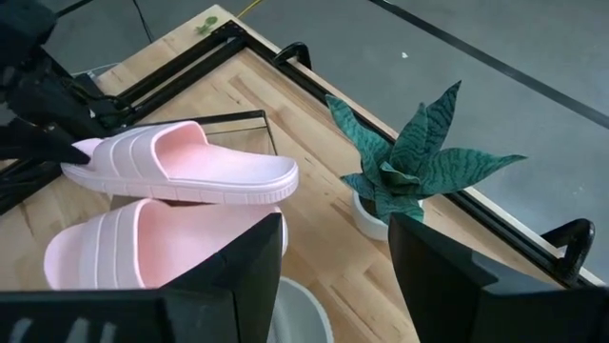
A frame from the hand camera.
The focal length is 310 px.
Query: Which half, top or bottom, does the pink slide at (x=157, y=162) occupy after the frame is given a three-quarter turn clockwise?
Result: Bottom.
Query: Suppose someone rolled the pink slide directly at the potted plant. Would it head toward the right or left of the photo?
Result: Right.
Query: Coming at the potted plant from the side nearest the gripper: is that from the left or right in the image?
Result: Left.
